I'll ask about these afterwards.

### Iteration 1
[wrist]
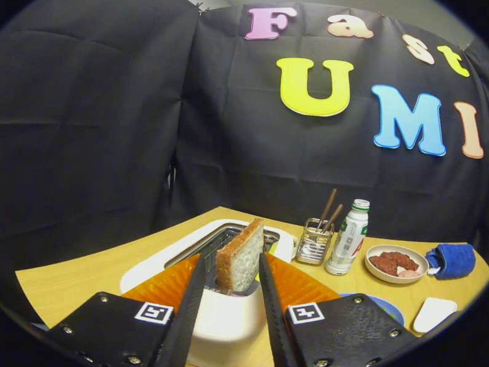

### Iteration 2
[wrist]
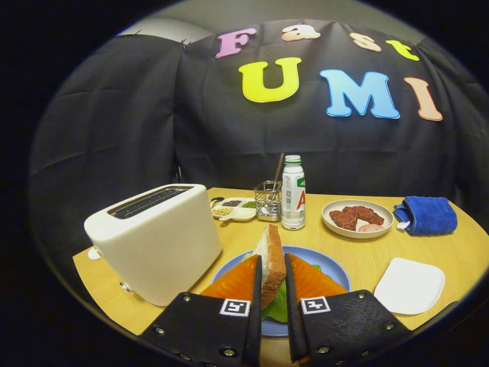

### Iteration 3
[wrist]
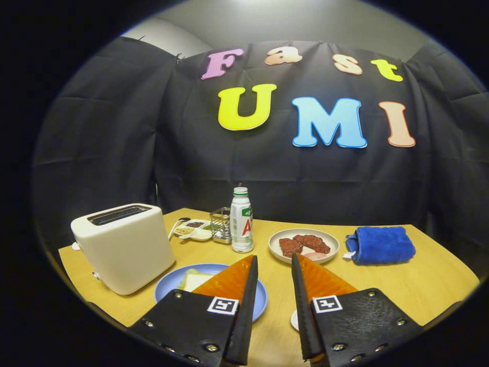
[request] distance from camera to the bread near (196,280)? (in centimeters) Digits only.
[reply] 24.8
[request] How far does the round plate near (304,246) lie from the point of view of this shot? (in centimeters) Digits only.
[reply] 41.3
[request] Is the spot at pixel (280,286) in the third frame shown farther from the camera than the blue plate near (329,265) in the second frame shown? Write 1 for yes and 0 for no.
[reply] 1
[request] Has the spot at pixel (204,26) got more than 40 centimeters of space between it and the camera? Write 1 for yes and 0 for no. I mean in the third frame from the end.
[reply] 1
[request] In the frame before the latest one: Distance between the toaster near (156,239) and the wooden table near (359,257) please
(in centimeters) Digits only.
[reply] 33.2
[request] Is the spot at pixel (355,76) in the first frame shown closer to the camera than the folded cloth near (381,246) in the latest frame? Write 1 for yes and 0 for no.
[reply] 0
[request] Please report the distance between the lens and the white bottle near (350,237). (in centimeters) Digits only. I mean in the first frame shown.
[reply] 34.8
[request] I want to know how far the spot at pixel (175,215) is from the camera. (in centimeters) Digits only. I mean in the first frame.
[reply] 92.0
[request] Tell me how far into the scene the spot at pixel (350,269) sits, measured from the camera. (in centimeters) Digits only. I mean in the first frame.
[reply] 38.6
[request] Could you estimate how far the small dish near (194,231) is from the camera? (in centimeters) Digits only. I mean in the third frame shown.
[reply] 52.8
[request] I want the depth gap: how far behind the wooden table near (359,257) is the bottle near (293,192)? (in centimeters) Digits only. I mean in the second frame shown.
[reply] 13.5
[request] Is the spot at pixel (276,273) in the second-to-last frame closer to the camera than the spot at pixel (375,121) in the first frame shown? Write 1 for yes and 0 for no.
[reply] 1
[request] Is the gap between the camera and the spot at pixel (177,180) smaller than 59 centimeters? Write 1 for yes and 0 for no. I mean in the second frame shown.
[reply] 0
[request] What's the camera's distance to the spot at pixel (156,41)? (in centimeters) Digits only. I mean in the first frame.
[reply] 55.4
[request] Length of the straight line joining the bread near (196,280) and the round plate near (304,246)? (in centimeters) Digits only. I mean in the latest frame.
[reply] 31.4
